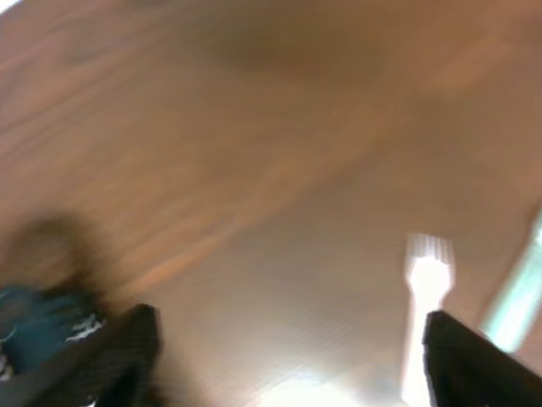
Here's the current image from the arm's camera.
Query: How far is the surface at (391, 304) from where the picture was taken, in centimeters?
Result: 34.2
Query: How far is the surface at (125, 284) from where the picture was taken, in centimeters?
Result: 37.6
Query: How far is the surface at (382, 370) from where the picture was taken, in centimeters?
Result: 34.0
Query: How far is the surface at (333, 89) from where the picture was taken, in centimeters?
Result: 36.0
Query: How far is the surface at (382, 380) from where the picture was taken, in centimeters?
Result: 34.0
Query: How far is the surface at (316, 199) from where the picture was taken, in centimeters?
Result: 35.6
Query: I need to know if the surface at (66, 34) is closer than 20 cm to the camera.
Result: No.
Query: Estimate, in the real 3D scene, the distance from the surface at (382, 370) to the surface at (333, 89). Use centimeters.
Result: 27.4
